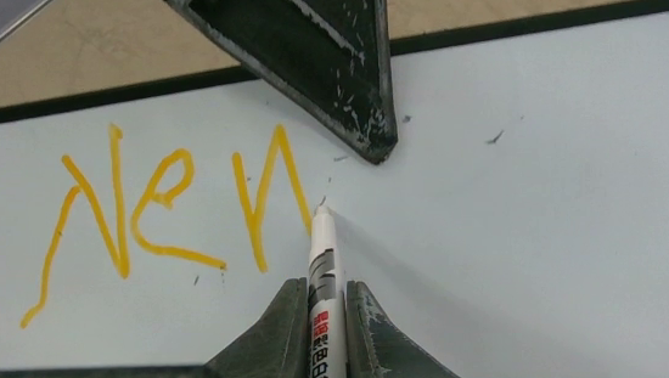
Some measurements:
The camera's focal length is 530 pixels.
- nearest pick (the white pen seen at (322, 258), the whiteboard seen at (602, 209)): the white pen
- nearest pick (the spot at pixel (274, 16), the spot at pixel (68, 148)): the spot at pixel (274, 16)
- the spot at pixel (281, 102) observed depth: 18.5 cm
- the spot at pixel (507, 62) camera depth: 17.5 cm
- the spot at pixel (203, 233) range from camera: 19.3 cm
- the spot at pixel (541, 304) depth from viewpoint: 18.7 cm
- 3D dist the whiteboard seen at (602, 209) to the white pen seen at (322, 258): 10.1 cm
